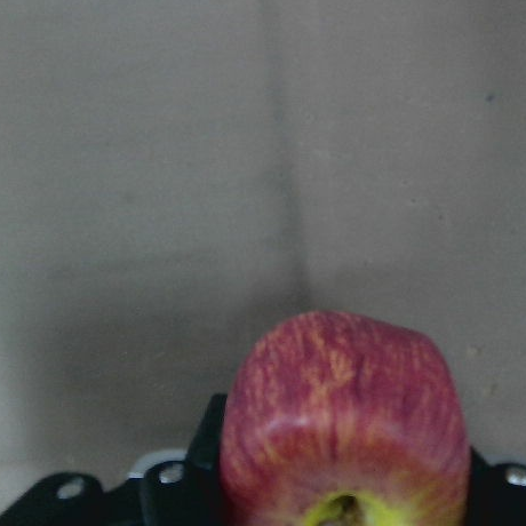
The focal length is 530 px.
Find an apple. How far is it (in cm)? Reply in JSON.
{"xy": [344, 429], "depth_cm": 10.0}
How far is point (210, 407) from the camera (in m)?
0.147
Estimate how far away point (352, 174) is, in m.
0.153
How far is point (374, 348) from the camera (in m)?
0.116
